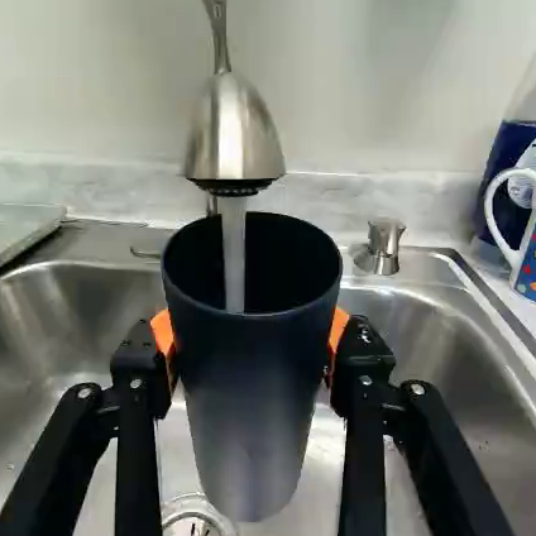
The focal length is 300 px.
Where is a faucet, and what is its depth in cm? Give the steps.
Position in the image: (376, 257)
Opposite edges: (372, 272), (381, 218)
Size in the image = sqrt((381 - 372)**2 + (272 - 218)**2) = 55 px
True size ~ 6.5 cm
Distance = focal length * true size / size in the image = 300 * 6.5 / 55 = 35.5 cm
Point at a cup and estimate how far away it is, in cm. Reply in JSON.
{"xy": [288, 264], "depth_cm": 15.3}
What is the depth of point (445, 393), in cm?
31.7
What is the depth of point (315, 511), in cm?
33.1
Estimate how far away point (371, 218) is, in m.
0.44
